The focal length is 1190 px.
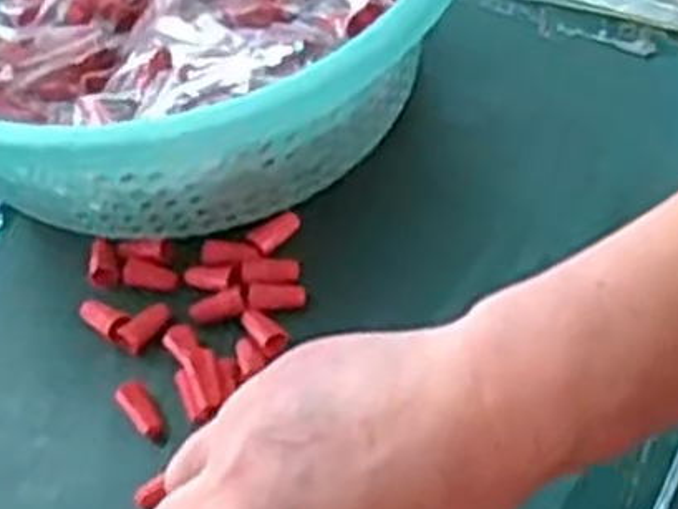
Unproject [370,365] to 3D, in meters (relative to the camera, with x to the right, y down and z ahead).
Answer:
(0.010, 0.033, 0.361)

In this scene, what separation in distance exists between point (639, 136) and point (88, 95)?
0.784 ft

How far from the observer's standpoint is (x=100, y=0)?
556 mm

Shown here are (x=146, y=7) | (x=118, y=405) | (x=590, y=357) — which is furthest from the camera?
(x=146, y=7)

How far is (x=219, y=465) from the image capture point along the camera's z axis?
0.374 meters

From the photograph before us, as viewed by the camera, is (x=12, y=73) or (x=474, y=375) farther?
(x=12, y=73)

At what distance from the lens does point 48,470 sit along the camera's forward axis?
1.584 ft

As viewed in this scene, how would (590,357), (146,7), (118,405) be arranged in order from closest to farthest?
(590,357)
(118,405)
(146,7)

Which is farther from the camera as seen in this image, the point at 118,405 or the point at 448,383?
the point at 118,405

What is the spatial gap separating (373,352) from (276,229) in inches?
6.64

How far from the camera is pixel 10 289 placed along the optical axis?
21.37 inches

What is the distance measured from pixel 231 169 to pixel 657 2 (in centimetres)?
23.0

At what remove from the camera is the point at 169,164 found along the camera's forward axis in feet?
1.550

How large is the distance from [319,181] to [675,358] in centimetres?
22.9

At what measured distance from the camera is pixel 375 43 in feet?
1.493

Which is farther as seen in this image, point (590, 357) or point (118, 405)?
point (118, 405)

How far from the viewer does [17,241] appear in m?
0.556

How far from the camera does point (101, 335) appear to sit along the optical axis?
1.680 feet

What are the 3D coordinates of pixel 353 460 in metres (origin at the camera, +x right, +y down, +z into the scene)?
(0.005, 0.058, 0.347)

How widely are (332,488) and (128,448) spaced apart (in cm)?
15.2

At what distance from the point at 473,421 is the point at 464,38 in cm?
29.4

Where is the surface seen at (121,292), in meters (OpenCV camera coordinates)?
(-0.090, 0.015, 0.525)

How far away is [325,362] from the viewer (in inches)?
14.67
